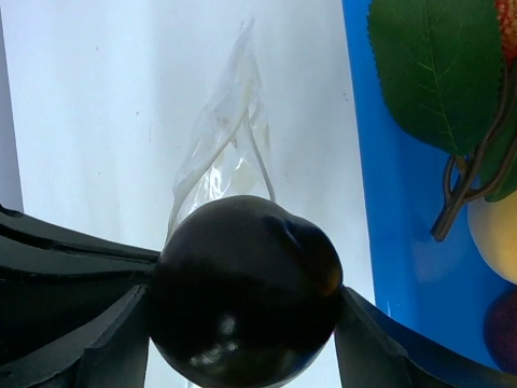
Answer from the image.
Operator: How wide is the dark purple-black round fruit at pixel <242, 295>, so I know how far to open the claw? Roughly is fine.
Robot: 6 centimetres
Operator: How far do you reckon the dark purple-black round fruit at pixel <242, 295> is from the blue tray at pixel <436, 288>? Roughly is fine.
Robot: 11 centimetres
Operator: i need the depth for the dark purple-black round fruit at pixel <242, 295>
Roughly is fine.
Robot: 12 centimetres
